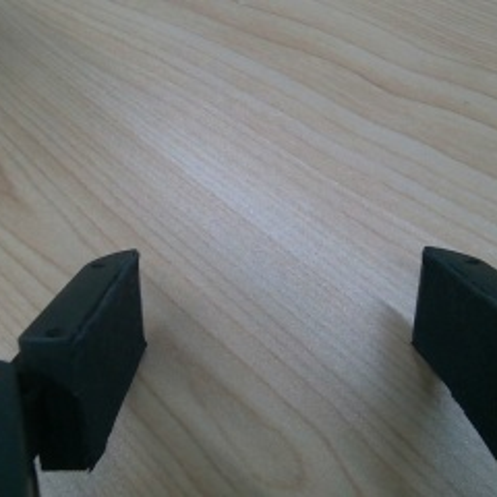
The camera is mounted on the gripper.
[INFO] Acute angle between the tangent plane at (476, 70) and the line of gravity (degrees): 90
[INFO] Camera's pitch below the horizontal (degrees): 60
